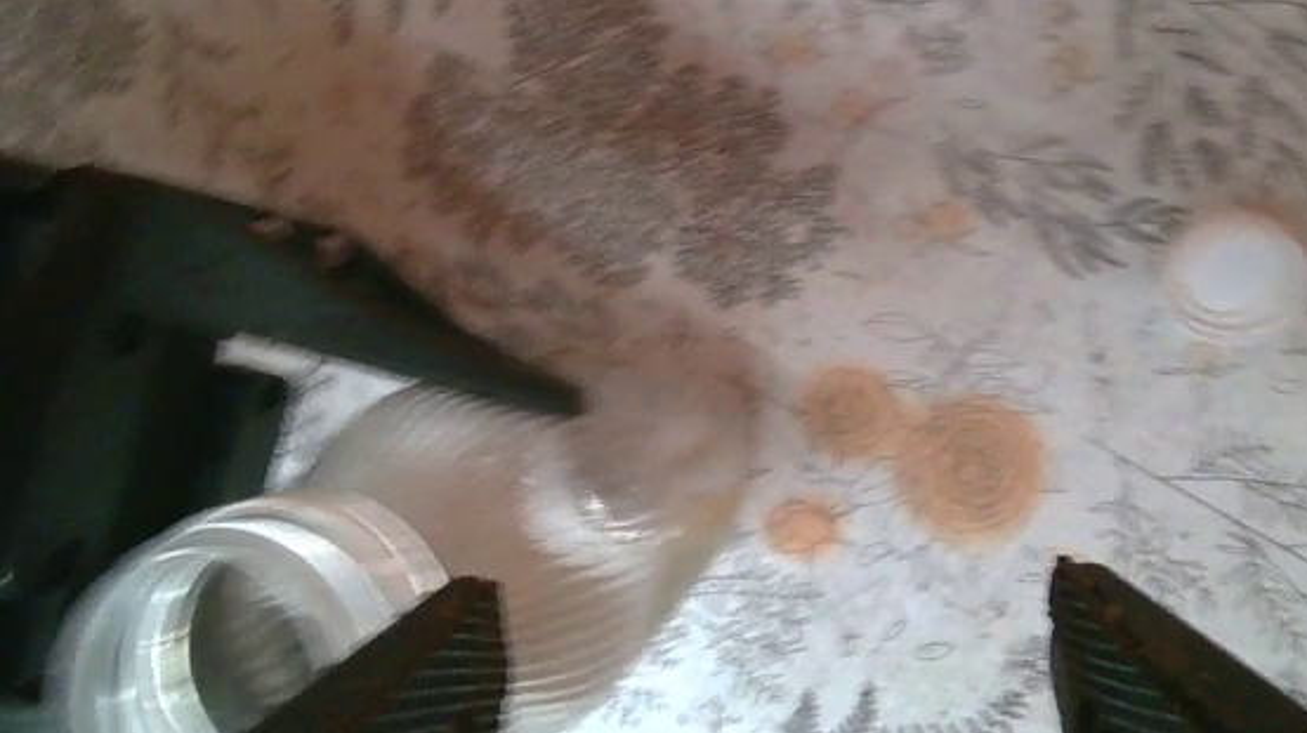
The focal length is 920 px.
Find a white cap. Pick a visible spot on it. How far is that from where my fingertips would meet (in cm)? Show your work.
Where the fingertips would meet: pixel (777, 615), depth ~ 9.6 cm
White cap: pixel (1239, 276), depth ~ 27.9 cm
Forward = object depth - fingertip depth = 27.9 - 9.6 = 18.3 cm
Right of the fingertips ~ 14.5 cm
Down from the fingertips ~ -4.2 cm
Distance = sqrt(forward**2 + right**2 + down**2) = sqrt(18.3**2 + 14.5**2 + (-4.2)**2) = 23.7 cm
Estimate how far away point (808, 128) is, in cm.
30.0
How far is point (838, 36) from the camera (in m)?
0.30
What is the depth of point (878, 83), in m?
0.30
